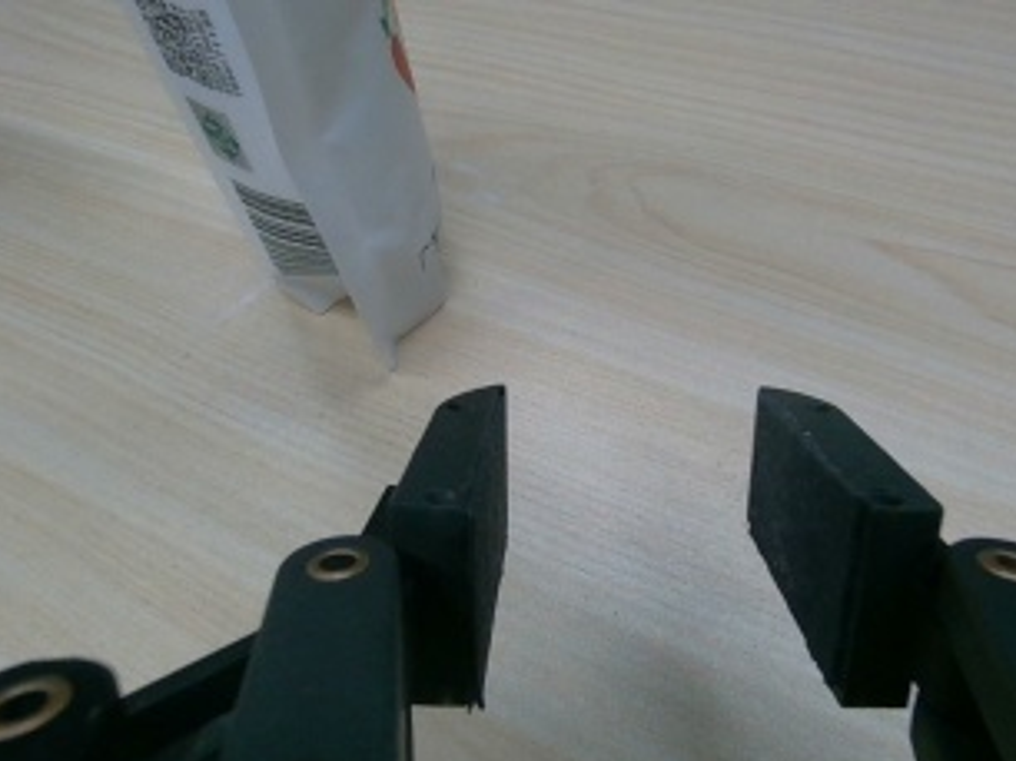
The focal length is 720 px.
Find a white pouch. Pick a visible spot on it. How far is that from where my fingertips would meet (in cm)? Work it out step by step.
Where the fingertips would meet: at (627, 440), depth ≈ 11.2 cm
White pouch: at (307, 151), depth ≈ 12.9 cm
Forward = object depth − fingertip depth = 12.9 − 11.2 = 1.7 cm
Right of the fingertips ≈ -5.6 cm
Down from the fingertips ≈ -5.1 cm
Distance = √(forward² + right² + down²) = √(1.7² + (-5.6)² + (-5.1)²) = 7.8 cm
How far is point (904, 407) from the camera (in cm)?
16.1
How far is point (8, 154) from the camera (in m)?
0.24
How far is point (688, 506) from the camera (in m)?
0.15
